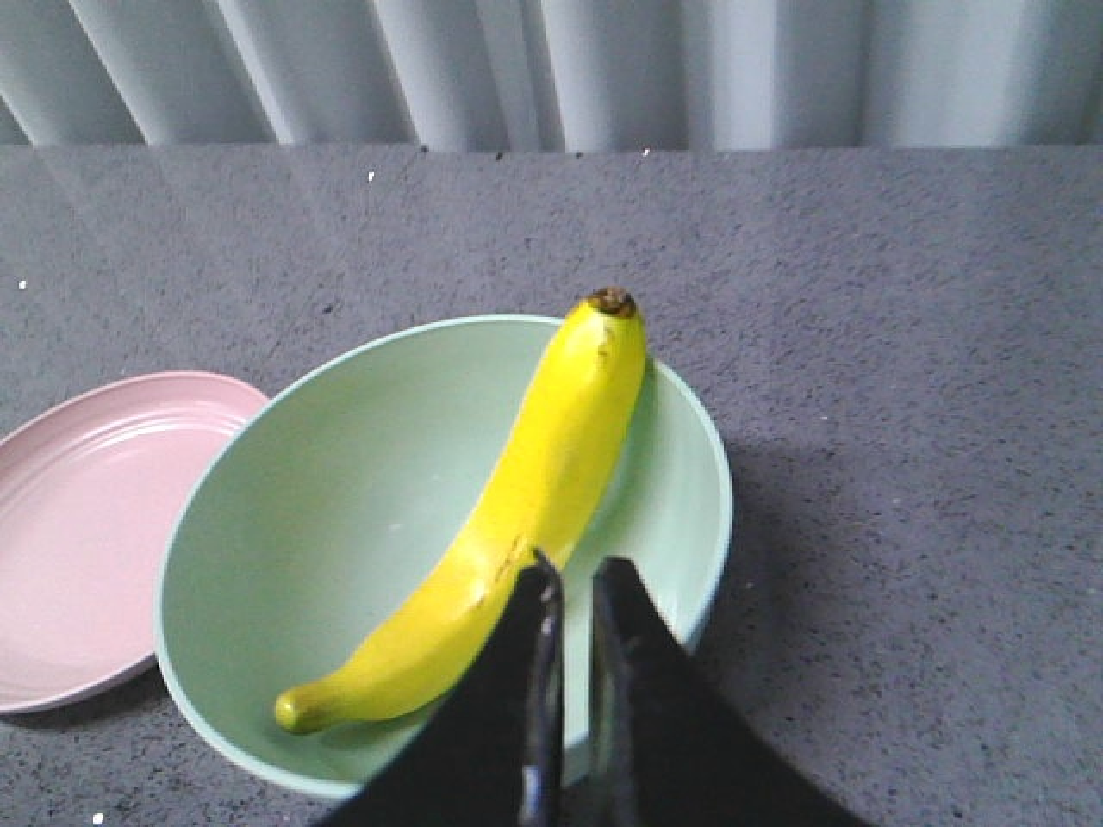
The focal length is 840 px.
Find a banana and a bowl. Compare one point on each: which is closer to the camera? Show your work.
Banana: at (538, 500), depth ≈ 31.9 cm
Bowl: at (319, 517), depth ≈ 36.8 cm
Compare the depths: 31.9 < 36.8
Closer to the camera: banana
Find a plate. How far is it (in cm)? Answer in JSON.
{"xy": [100, 472], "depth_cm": 47.3}
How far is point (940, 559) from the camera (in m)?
0.348
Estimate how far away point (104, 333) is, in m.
0.585
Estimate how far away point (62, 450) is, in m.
0.479
